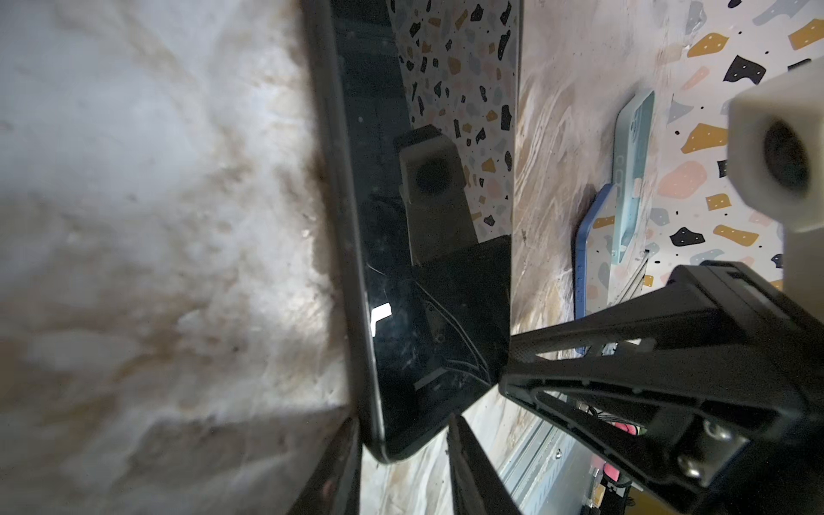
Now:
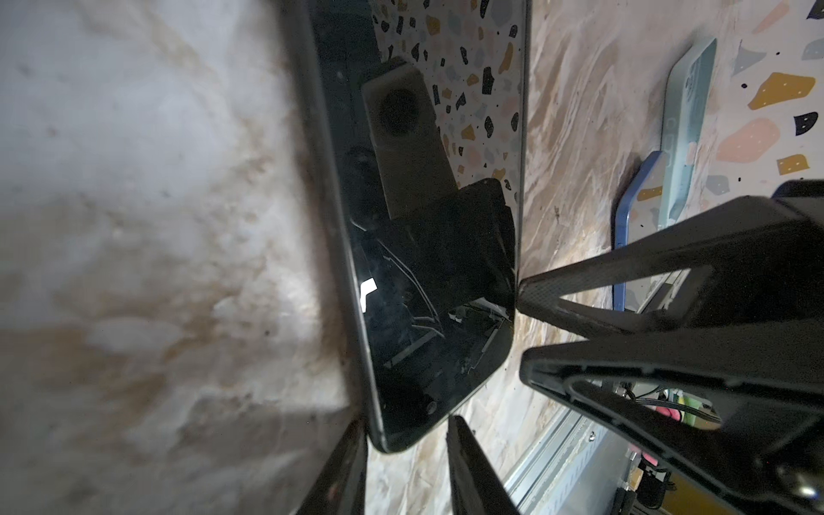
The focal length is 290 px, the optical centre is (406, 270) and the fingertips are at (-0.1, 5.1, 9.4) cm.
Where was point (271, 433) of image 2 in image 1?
[234, 459]
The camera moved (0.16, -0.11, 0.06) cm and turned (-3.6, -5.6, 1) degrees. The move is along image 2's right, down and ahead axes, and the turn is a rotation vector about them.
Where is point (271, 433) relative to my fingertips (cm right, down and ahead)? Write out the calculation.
Same point in image 1: (234, 459)
Lens distortion: small
Corrected for the turn = (234, 459) rotated by (3.6, 5.6, -1) degrees = (279, 428)
Parallax in x = 279 - 271 = 8 px, too small to triangulate
Depth by eye ≈ 7.7 cm
Right of the camera ≈ -3.6 cm
Down from the camera ≈ 4.0 cm
From the fingertips = (right, down, depth) - fingertips = (-3.6, 4.0, 7.7) - (-0.1, 5.1, 9.4) = (-3.5, -1.1, -1.7) cm
Between the fingers? maybe
